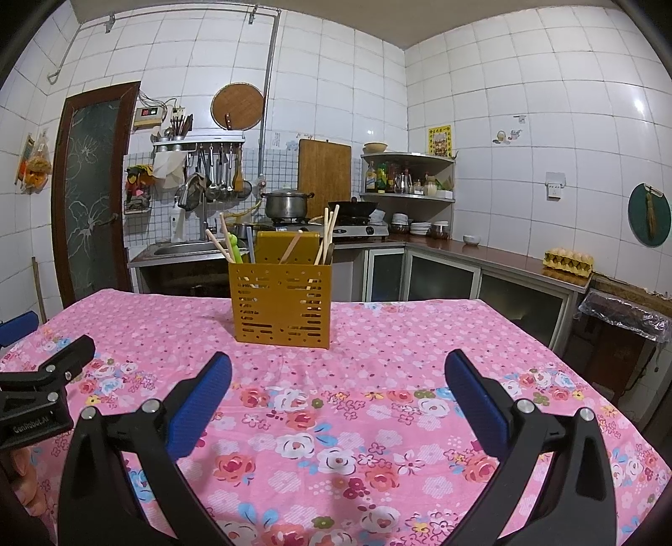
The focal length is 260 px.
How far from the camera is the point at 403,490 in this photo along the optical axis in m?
0.15

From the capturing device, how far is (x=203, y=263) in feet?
3.53

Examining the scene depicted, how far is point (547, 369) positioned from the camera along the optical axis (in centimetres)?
28.1

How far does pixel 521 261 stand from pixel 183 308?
1492 millimetres

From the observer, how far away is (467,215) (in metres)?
1.72

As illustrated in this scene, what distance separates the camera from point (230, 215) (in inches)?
57.10

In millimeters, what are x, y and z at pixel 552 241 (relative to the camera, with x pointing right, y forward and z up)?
(1327, 1173, 214)

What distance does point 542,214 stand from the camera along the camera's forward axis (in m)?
1.21

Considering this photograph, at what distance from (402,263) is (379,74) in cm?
173.9

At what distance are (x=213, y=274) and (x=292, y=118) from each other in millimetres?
1216

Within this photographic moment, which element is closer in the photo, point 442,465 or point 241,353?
point 442,465

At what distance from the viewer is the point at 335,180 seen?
1.83 metres

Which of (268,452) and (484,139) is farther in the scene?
(484,139)

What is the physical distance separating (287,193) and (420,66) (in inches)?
74.85

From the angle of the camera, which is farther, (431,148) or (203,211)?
(431,148)

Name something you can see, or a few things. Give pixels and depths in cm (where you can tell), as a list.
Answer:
- green-handled utensil (234, 248): 35.7 cm
- yellow perforated utensil holder (282, 303): 36.7 cm
- pink flowered cloth (378, 357): 35.4 cm
- egg tray (567, 258)

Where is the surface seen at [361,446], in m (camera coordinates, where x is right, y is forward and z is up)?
(0.023, 0.202, -0.158)

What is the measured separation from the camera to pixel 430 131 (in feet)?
6.12
